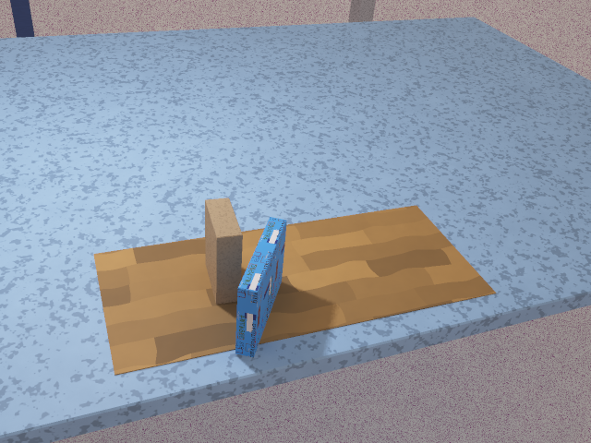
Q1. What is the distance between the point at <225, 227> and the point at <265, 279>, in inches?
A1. 3.4

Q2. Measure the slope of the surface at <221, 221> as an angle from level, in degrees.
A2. 0

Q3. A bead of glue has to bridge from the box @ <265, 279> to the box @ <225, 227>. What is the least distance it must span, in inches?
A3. 0.7

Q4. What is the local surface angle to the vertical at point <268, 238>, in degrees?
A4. 90

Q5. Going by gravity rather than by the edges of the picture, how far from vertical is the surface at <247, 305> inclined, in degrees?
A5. 0

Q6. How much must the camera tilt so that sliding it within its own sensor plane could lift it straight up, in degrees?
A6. 35

